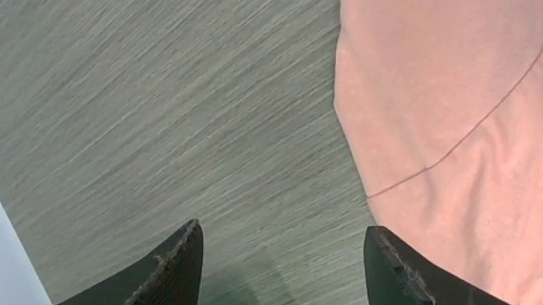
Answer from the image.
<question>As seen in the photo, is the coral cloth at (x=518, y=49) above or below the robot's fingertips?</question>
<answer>above</answer>
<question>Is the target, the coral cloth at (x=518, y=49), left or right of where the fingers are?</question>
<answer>right</answer>
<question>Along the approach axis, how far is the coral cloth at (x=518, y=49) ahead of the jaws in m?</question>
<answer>0.128</answer>
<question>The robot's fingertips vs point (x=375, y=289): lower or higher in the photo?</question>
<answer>higher</answer>
